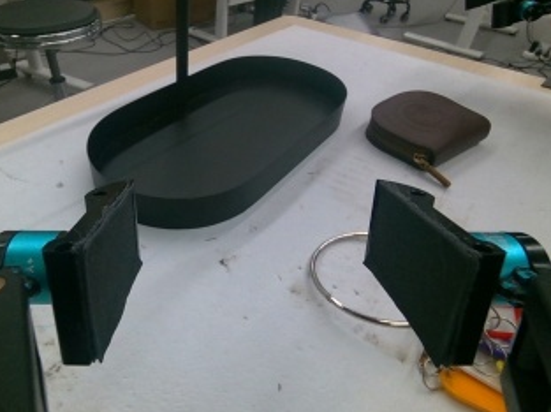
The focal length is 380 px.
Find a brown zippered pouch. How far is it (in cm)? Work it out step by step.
Location: (423, 129)
Edges: (380, 103), (463, 150)
Size in pixels = sqrt((463 - 380)^2 + (150 - 103)^2) = 95 px
Physical size: about 8.8 cm
Distance = focal length * physical size / size in pixels = 380 * 8.8 / 95 = 35.2 cm
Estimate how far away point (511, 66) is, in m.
2.267
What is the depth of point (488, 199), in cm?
32.0
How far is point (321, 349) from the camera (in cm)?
21.5
